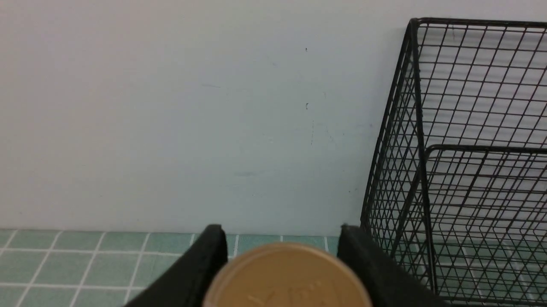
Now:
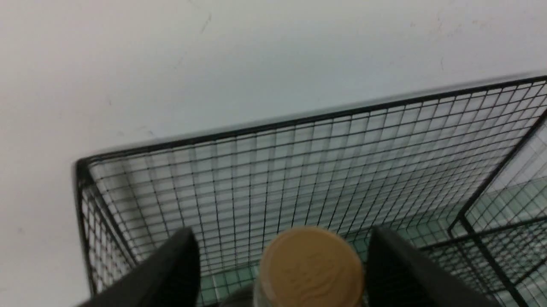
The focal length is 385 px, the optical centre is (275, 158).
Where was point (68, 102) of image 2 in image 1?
out of view
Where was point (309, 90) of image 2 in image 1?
out of view
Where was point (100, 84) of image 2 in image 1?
out of view
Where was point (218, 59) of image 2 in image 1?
out of view
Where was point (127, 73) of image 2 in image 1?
out of view
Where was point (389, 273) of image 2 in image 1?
on the gripper
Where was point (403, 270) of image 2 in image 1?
on the gripper
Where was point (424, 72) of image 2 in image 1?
out of view
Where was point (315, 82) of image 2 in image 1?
out of view
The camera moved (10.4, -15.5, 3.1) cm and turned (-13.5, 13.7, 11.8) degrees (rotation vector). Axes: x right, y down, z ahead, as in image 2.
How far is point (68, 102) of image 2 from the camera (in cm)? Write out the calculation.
In image 1: out of view, so can't triangulate
Depth ≈ 20.1 cm
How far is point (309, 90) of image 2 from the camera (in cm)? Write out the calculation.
In image 1: out of view, so can't triangulate
Depth ≈ 24.9 cm
